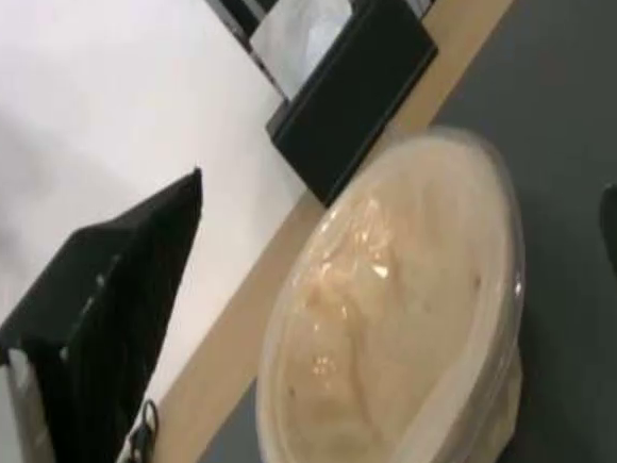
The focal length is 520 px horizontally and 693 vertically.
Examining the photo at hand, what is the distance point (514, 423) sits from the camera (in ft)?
0.717

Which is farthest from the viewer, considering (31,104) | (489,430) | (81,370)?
(31,104)

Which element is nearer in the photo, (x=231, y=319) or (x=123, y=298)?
(x=123, y=298)

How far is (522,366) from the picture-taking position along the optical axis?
9.46 inches

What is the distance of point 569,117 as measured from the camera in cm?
31.1

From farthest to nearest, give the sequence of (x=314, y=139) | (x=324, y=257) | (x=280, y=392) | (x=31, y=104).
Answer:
1. (x=31, y=104)
2. (x=314, y=139)
3. (x=324, y=257)
4. (x=280, y=392)

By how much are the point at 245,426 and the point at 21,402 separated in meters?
0.409

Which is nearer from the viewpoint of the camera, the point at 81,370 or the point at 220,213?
the point at 81,370

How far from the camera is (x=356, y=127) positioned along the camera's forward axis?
58.8 cm

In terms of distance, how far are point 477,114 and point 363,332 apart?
0.193 metres

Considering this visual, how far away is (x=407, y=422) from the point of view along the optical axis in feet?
0.779

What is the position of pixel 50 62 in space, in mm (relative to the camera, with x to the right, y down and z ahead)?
(-325, -162, 682)

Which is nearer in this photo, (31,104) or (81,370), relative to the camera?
(81,370)

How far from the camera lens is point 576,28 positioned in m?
0.361

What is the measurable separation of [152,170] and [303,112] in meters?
0.251

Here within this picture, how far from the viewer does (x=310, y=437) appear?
0.247 metres

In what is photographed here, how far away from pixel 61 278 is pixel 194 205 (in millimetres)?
38

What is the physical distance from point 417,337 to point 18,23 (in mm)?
621

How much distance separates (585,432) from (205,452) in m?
0.387

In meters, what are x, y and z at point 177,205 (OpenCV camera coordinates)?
(-0.028, -0.004, 0.115)

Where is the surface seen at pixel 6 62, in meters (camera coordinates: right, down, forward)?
(-0.374, -0.159, 0.675)

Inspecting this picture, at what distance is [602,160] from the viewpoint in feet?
0.877

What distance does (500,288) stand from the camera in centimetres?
17.0
